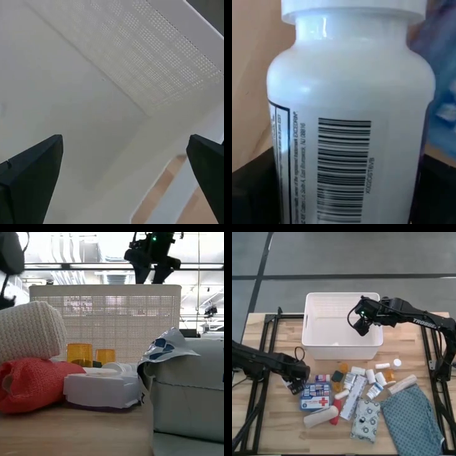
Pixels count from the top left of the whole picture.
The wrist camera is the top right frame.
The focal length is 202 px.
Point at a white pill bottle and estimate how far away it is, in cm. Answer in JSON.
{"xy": [351, 112], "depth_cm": 5.6}
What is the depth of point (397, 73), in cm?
5.7
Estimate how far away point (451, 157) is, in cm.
11.7
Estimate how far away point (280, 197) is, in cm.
7.5
